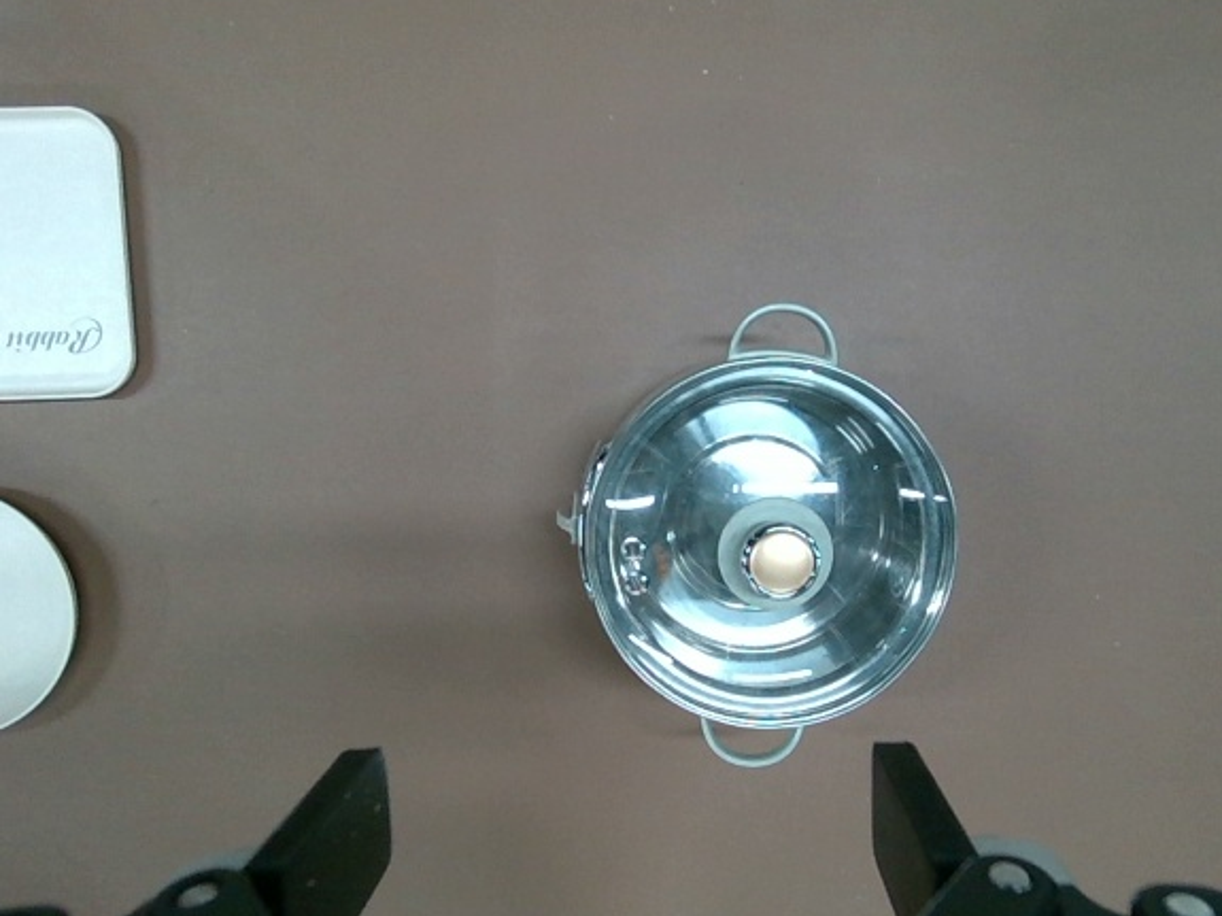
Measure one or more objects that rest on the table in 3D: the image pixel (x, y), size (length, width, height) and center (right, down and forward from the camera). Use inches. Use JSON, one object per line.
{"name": "pot with glass lid", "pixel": [766, 540], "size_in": [11.2, 10.1, 7.1], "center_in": [4.6, 2.9, 22.2]}

